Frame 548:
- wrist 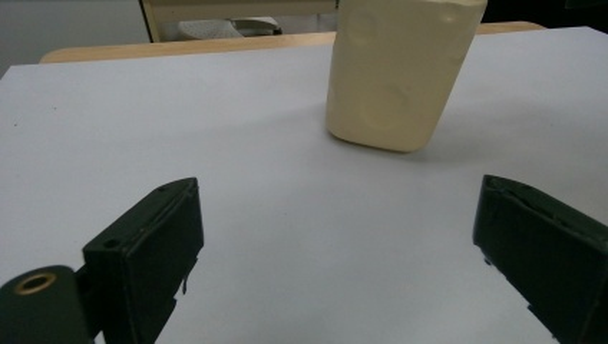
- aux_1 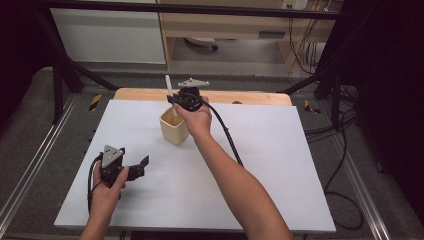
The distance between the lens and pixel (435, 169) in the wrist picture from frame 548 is 23.3 cm.
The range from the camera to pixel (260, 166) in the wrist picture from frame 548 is 22.4 cm.
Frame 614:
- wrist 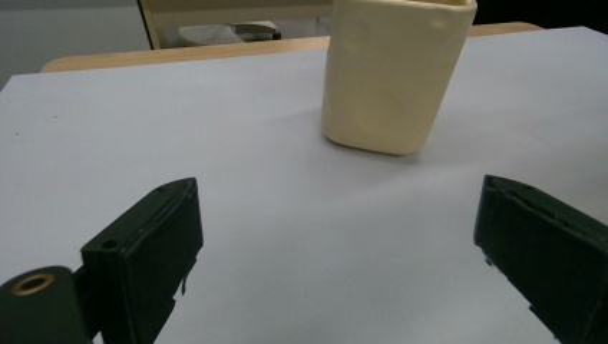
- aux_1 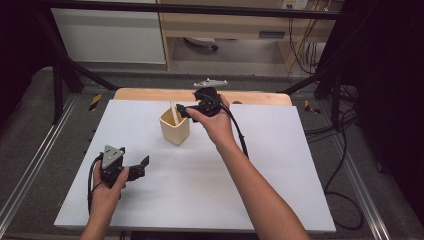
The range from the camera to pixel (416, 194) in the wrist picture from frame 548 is 21.3 cm.
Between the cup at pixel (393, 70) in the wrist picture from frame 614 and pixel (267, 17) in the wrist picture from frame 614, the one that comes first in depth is the cup at pixel (393, 70) in the wrist picture from frame 614.
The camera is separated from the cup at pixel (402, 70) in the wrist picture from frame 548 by 19.5 cm.
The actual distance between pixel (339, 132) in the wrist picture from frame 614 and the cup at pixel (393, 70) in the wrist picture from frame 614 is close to 6.2 cm.
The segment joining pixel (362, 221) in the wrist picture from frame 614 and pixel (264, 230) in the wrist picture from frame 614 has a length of 6.1 cm.
